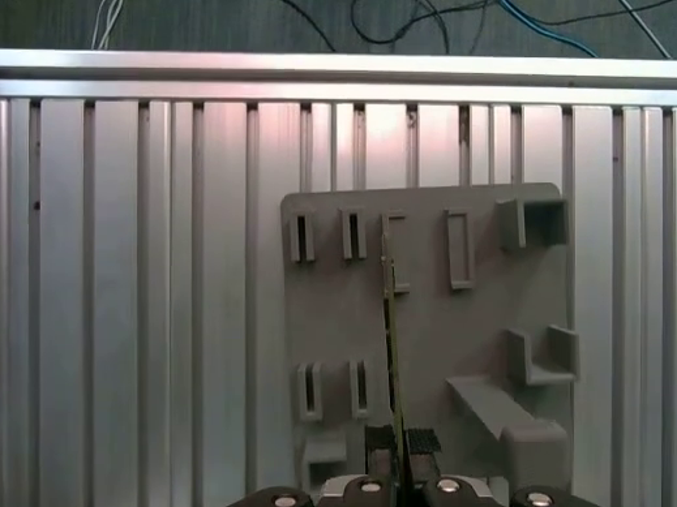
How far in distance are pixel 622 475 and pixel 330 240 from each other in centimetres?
28.6

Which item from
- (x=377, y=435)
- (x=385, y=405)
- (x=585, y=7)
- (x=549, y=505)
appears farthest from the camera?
(x=585, y=7)

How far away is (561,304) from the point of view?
0.375m

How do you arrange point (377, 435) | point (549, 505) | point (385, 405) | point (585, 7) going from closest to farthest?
point (549, 505), point (377, 435), point (385, 405), point (585, 7)

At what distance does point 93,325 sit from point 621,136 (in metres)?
0.424

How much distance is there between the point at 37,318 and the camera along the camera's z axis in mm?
387

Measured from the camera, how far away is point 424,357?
1.235 feet

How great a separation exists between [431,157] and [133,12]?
112.4 centimetres

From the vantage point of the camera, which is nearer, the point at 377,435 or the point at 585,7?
the point at 377,435

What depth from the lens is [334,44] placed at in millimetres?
1218

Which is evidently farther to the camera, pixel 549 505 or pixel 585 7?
pixel 585 7

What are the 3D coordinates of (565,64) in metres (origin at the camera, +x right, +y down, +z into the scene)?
(0.173, -0.144, 0.382)

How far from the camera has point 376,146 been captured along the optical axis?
38.5 centimetres

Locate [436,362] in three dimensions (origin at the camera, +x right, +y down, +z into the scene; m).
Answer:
(0.072, 0.080, 0.376)

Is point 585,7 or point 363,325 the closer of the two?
point 363,325

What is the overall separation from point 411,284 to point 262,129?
0.521 feet

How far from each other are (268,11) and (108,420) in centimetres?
108.5

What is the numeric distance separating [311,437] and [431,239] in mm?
168

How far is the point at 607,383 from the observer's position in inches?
15.01

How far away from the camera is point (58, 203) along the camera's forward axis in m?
0.388

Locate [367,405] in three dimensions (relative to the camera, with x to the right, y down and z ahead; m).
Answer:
(0.020, 0.105, 0.355)

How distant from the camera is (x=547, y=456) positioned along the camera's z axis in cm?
23.9

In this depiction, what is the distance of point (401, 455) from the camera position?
14.2cm
